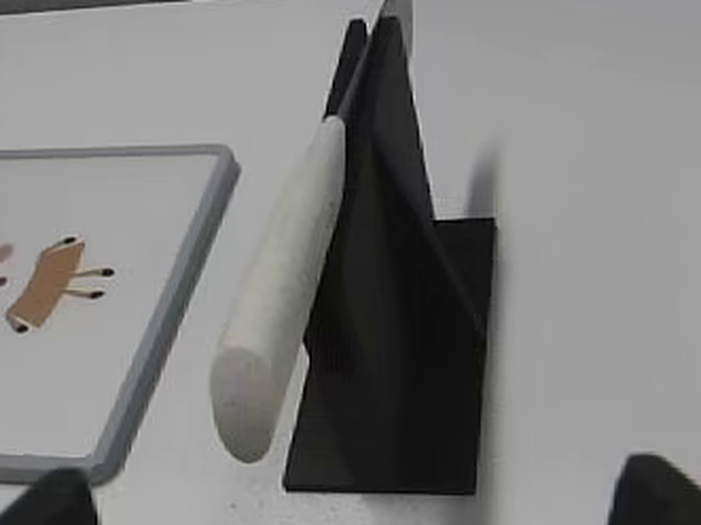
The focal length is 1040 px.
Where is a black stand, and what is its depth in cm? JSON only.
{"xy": [392, 403], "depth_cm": 40.1}
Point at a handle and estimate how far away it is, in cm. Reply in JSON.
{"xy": [261, 341], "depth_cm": 27.0}
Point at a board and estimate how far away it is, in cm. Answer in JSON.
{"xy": [7, 367], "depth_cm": 49.5}
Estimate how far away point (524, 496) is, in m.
0.401
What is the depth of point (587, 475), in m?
0.403
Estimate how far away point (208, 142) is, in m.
0.599
